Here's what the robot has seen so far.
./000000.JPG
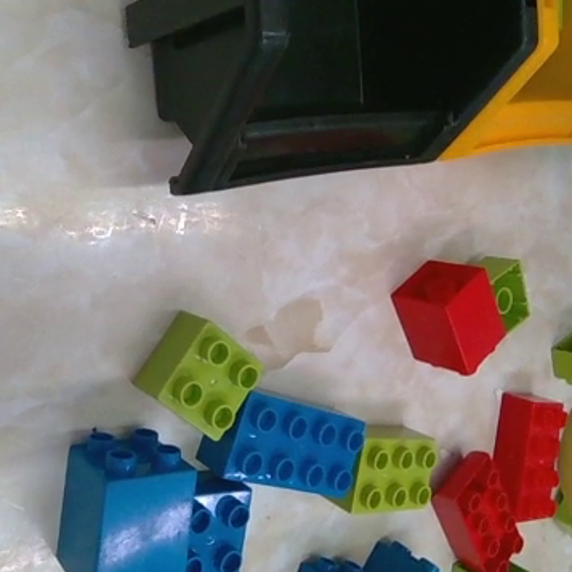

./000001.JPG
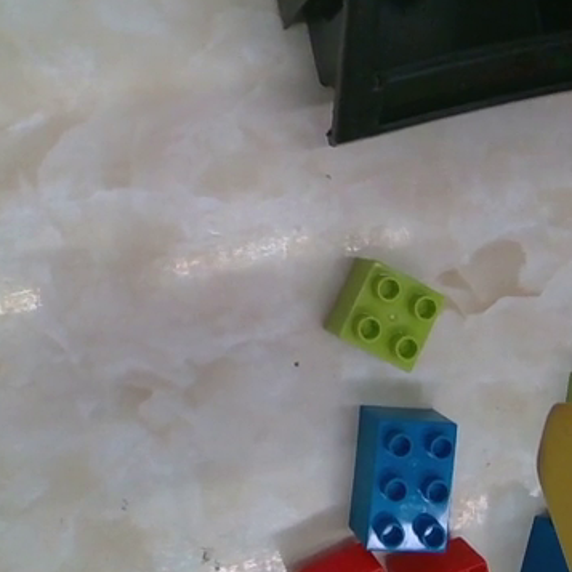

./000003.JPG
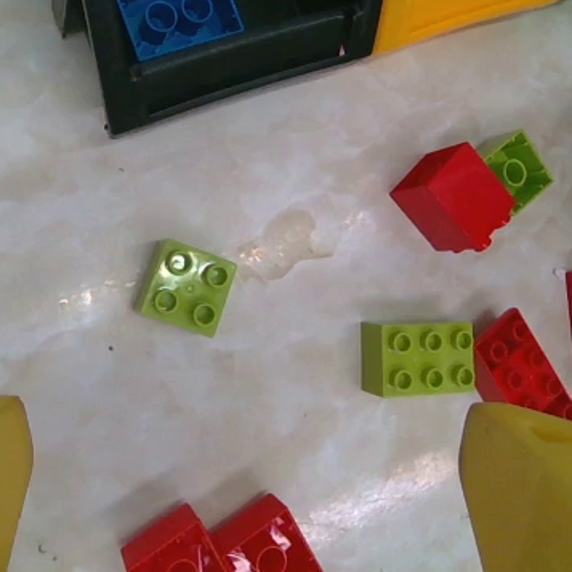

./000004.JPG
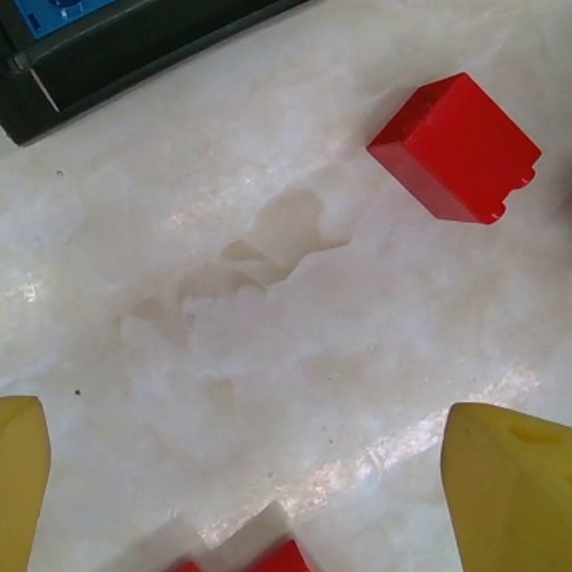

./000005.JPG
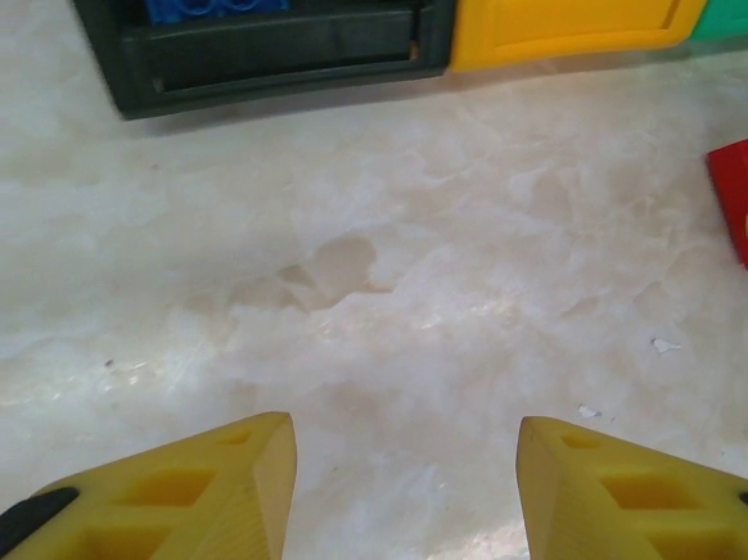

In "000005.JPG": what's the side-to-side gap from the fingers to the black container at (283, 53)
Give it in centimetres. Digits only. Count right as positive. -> -4.3
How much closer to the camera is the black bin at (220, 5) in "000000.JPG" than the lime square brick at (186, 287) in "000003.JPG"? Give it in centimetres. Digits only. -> 8.8
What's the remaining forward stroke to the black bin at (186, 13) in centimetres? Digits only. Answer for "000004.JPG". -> 11.4
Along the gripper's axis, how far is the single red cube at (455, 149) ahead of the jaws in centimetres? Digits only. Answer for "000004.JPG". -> 11.8
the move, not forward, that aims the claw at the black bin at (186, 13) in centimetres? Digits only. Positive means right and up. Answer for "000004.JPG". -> [-1.7, +4.2]
